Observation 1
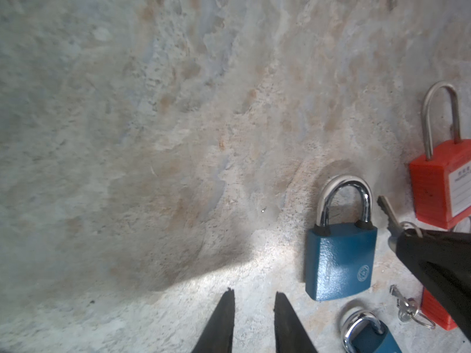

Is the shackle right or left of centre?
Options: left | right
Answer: right
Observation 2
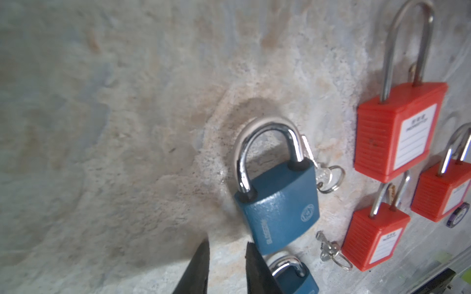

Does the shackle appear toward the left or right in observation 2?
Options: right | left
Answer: right
